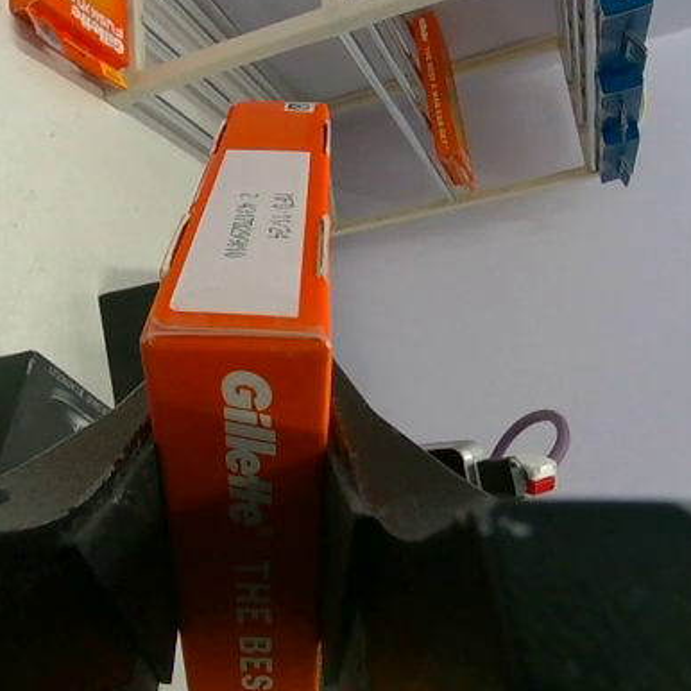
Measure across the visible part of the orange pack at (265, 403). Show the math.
True size ≈ 2.4 cm
Edge pixels: (151, 403), (328, 403)
Apparent size = 328 − 151 = 177 px
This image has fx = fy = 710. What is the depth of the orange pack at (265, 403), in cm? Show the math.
Distance from the camera = focal length × true size ÷ apparent size = 710 × 2.4 ÷ 177 = 9.6 cm
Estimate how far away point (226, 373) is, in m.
0.09
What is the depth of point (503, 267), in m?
0.89
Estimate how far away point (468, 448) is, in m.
0.34
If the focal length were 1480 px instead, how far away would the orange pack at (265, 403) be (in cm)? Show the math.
Distance from the camera = focal length × true size ÷ apparent size = 1480 × 2.4 ÷ 177 = 20.1 cm
